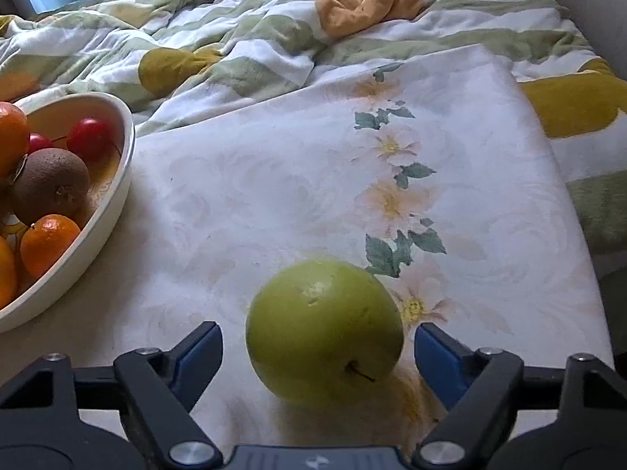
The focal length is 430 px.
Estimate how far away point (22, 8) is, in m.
1.093
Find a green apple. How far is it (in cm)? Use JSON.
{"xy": [324, 329], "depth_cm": 11.2}
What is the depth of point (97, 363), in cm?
17.7
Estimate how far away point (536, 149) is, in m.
0.198
